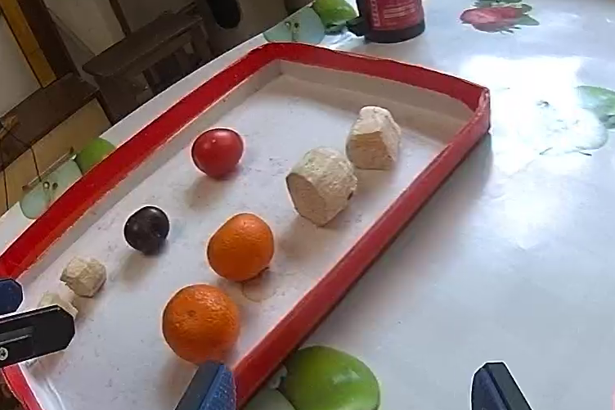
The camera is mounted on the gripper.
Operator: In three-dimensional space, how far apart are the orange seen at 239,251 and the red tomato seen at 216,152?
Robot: roughly 3.8 in
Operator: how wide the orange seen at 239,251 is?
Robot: Something like 1.4 in.
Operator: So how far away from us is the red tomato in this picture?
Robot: Approximately 12.1 in.
